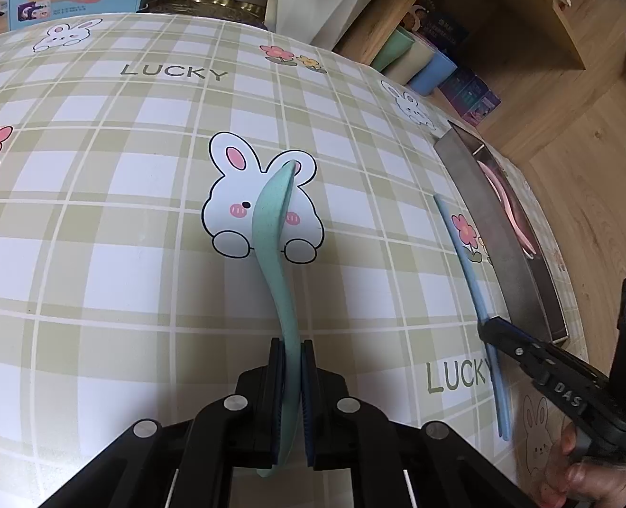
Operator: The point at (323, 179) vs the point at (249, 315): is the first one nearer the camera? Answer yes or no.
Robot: no
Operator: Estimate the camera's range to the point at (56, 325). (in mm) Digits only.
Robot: 85
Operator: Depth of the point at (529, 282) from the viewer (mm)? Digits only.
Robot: 221
